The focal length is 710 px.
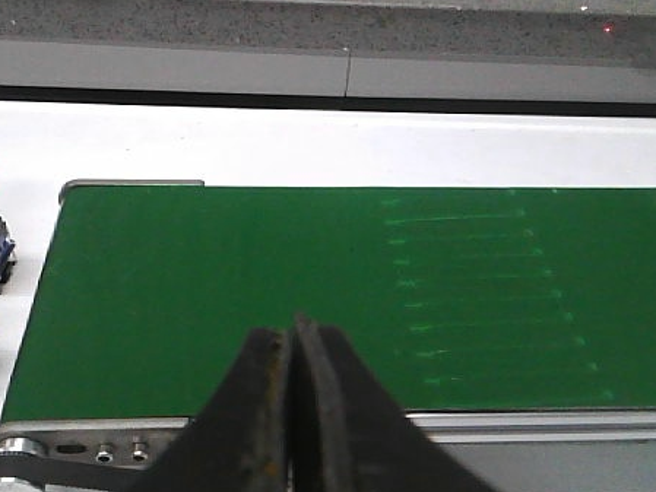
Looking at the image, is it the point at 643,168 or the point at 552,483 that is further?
the point at 643,168

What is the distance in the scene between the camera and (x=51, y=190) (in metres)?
0.494

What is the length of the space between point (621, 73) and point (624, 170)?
0.090m

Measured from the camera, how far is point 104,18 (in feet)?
1.730

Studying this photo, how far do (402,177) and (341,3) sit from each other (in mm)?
137

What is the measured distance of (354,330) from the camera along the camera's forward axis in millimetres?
339

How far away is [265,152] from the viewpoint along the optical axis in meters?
0.546

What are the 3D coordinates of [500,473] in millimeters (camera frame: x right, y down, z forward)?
(85, 113, 370)

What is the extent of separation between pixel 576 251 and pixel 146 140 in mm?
324

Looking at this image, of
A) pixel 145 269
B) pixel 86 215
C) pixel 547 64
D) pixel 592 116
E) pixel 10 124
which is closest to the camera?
pixel 145 269

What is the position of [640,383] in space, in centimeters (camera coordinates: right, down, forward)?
(13.8, 6.0, 33.2)

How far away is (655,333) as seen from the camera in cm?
35.2

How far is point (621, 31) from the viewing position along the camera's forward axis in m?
0.557

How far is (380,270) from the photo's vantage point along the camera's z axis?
1.207ft

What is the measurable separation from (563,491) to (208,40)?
1.283ft

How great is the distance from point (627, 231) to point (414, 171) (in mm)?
177

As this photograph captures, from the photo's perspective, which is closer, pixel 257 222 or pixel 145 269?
pixel 145 269

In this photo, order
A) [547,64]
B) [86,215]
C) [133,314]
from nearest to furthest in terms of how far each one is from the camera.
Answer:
[133,314]
[86,215]
[547,64]

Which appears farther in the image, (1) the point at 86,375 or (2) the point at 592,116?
(2) the point at 592,116

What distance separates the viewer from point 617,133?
0.600m

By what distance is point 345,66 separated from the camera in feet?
1.880

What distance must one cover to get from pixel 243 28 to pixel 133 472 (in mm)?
359

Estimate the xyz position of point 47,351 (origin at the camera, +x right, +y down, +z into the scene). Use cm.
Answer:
(-12.5, 4.7, 31.7)
